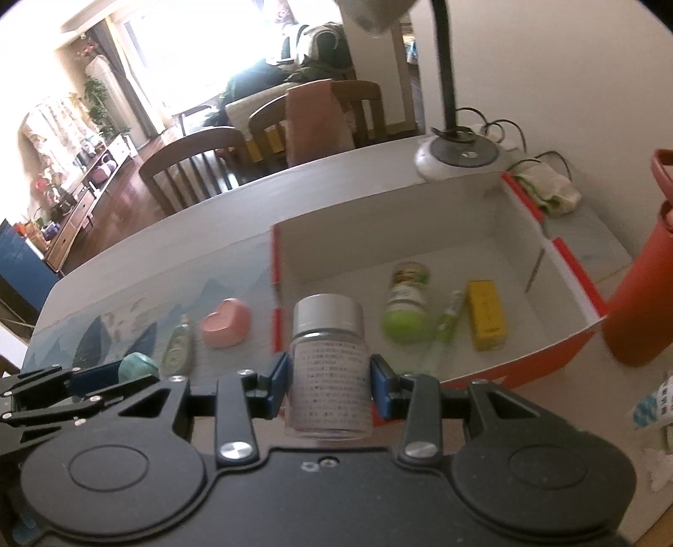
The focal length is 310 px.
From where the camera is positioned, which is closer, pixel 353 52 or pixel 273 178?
pixel 273 178

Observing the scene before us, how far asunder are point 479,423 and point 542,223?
261 mm

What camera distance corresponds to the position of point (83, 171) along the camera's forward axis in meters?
2.498

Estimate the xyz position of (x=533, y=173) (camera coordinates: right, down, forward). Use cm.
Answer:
(33.3, -18.8, 40.8)

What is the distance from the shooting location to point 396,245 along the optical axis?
0.367 m

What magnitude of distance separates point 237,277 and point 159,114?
4.464 m

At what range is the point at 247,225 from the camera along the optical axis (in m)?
0.518

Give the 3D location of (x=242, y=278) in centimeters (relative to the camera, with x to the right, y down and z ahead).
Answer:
(-12.5, -1.4, 44.4)

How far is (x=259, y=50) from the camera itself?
3.093 m

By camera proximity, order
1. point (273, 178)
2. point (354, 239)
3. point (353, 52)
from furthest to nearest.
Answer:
point (353, 52) → point (273, 178) → point (354, 239)

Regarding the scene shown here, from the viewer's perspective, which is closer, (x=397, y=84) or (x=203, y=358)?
(x=203, y=358)

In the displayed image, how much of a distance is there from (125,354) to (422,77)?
43.85 inches

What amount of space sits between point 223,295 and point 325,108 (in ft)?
2.391

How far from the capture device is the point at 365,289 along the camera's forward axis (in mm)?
370

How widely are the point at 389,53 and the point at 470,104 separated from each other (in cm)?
126.0

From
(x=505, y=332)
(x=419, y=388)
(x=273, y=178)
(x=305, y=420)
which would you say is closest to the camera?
(x=419, y=388)

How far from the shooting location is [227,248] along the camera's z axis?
496 mm

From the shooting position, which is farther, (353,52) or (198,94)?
(198,94)

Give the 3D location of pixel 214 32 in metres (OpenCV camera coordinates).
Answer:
(-1.452, -3.257, 2.796)

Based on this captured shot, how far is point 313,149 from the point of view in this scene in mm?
950

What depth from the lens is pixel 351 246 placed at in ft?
1.184

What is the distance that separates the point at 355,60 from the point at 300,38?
0.501m

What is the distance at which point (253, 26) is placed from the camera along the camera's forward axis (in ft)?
9.367
